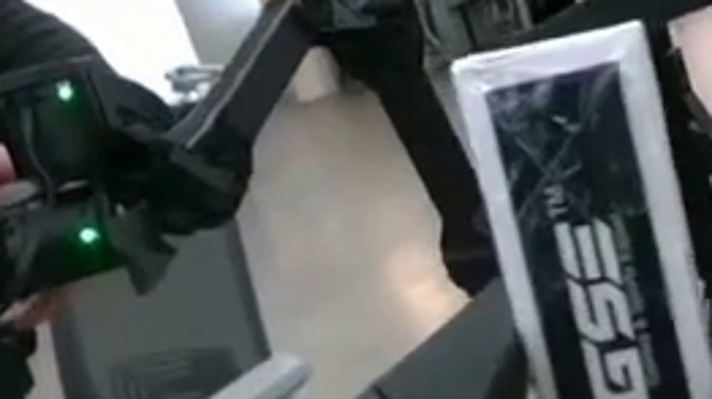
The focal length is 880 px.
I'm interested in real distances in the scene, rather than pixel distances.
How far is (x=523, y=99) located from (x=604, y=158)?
0.033ft

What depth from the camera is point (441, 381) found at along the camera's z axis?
0.250ft

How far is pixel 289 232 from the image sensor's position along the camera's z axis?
3.94m

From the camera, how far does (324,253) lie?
3.85 meters

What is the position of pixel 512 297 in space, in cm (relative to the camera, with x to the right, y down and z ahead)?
(1.6, 1.0, 9.0)

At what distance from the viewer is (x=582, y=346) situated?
8.9 centimetres

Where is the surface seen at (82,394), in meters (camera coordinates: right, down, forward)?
(-0.327, 0.241, 1.184)

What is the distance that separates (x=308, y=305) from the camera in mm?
3704

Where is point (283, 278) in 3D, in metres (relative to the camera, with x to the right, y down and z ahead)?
(-0.276, 0.324, 3.803)

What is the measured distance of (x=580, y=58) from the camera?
8.4 centimetres

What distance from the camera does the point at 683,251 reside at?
0.09 m

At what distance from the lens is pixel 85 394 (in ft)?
3.88

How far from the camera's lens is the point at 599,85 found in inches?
3.30
